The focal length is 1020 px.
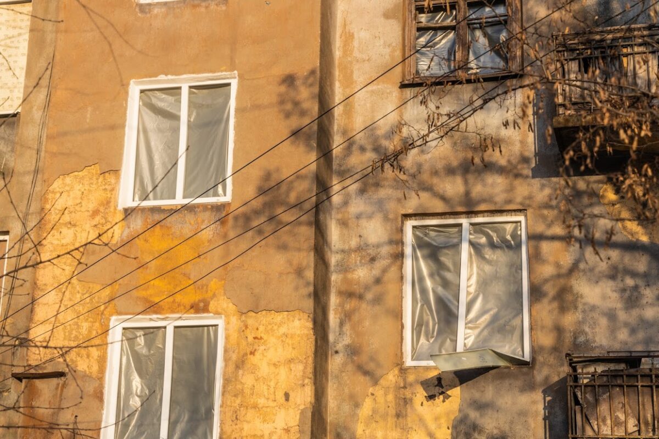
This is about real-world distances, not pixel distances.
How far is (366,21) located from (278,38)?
1.28 meters

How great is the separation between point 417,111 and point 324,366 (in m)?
3.12

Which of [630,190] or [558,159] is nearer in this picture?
[630,190]

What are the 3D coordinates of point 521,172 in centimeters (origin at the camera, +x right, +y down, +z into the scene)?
(209, -51, 1108)

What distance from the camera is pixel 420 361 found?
10719 mm

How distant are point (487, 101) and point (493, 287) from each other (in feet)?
6.75

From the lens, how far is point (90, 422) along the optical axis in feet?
35.0

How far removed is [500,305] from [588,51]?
9.29 feet

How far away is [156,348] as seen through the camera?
1088cm

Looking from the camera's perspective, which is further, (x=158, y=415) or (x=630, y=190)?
(x=158, y=415)

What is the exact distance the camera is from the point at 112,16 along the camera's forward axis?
12102 mm

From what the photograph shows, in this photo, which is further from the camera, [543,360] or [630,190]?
[543,360]

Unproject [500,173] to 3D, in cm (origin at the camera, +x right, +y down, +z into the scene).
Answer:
(187, -50, 1113)

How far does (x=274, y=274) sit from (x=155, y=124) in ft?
8.08

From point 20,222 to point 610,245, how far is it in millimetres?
6624

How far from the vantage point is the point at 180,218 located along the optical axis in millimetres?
11156

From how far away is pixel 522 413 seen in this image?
10195 mm

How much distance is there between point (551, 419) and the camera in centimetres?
1009

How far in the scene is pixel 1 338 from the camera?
1140 centimetres

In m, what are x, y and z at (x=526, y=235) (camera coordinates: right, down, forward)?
(2.10, 0.18, 10.86)

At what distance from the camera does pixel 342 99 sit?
11.9 metres
